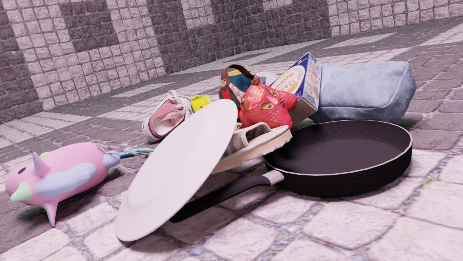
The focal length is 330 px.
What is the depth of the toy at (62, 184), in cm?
60.1
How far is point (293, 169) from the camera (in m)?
0.432
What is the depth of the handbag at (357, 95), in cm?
60.6
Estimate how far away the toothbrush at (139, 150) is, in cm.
78.1
